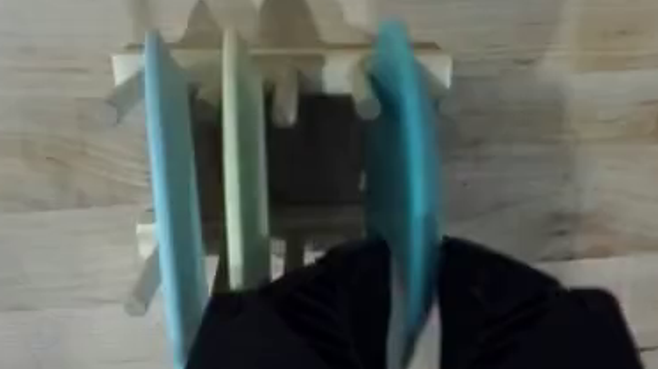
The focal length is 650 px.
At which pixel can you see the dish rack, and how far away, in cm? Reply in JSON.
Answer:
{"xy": [276, 69], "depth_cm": 24.1}

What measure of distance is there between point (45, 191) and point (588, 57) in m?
0.233

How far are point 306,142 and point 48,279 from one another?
0.419 ft

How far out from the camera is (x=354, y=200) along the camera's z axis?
0.280 m

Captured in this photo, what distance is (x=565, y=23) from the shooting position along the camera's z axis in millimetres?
262

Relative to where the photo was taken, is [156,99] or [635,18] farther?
[635,18]

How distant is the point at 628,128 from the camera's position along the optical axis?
27.8cm

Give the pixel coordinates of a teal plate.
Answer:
(404, 149)

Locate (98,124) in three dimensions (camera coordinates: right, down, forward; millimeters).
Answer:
(-91, -24, 272)

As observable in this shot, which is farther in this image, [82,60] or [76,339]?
[76,339]

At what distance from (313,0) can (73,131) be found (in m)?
0.109

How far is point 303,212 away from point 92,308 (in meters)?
0.105

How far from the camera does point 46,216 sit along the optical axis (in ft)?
0.932

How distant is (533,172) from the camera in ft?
0.933

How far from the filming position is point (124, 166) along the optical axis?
0.911 ft

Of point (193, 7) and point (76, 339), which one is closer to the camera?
point (193, 7)

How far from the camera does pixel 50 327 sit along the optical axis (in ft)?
0.991

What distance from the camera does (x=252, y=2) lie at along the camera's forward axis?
0.257 metres

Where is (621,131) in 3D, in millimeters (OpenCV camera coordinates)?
(131, -24, 279)
